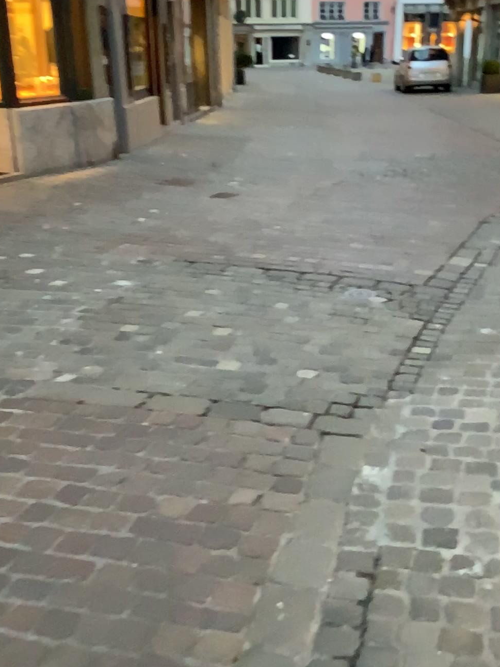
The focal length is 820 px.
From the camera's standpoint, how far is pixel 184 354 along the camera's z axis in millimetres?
3705

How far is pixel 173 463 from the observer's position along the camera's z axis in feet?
9.00

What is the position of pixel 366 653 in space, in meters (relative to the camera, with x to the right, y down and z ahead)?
(0.27, 0.73, 1.86)

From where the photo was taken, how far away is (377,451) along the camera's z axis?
281 centimetres

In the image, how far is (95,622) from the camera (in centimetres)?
198

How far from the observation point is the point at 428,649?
1.86 metres

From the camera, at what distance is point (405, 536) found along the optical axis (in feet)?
7.56

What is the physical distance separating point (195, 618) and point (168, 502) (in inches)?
21.8

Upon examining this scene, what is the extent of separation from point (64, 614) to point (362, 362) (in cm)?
193

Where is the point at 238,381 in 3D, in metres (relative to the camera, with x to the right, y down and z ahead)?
(-0.05, 0.20, 3.40)

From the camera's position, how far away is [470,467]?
2.66m

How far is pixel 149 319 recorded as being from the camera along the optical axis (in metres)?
4.20

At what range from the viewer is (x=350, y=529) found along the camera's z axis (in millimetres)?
2360

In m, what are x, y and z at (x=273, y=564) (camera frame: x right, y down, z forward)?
(0.06, 0.62, 2.21)
